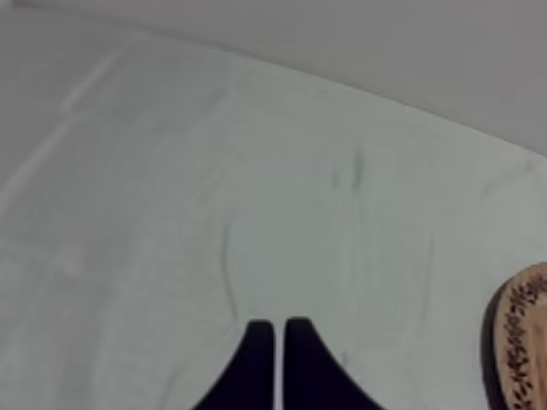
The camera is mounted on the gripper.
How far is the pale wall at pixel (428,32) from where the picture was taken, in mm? 622mm
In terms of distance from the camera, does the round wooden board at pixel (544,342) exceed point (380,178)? nope
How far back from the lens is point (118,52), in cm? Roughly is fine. 60cm
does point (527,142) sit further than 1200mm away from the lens nope
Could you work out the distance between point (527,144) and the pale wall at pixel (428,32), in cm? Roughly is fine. 22cm
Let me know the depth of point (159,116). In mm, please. 510mm
